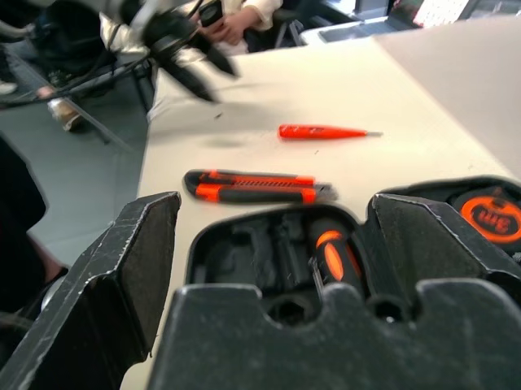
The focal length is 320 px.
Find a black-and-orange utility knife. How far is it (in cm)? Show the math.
Position in the image: (210, 186)
Opposite edges: (185, 184), (335, 193)
Size in the image = sqrt((335 - 185)**2 + (193 - 184)**2) = 150 px
Physical size ~ 15.5 cm
Distance from the camera = focal length * physical size / size in the image = 320 * 15.5 / 150 = 33.1 cm
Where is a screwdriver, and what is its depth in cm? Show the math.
Position in the image: (288, 132)
Opposite edges: (278, 132), (376, 132)
Size in the image = 376 - 278 = 98 px
Physical size ~ 11.8 cm
Distance from the camera = focal length * physical size / size in the image = 320 * 11.8 / 98 = 38.5 cm
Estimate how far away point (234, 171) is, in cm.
36.6
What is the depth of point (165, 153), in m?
0.404
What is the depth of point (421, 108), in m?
0.414
